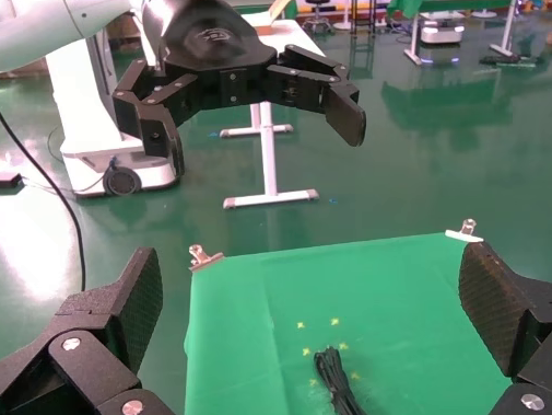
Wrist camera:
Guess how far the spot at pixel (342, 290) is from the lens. The camera is 879 mm from the spot at pixel (342, 290).
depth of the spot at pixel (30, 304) Depth: 1124 mm.
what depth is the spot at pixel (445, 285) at Roughly 882 mm from the viewpoint.
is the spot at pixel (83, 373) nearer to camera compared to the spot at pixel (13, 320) Yep.
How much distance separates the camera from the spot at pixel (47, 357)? The camera is 99 mm from the spot at pixel (47, 357).
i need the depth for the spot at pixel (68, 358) Depth: 94 mm.
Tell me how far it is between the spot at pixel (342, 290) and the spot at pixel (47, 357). Approximately 808 mm.
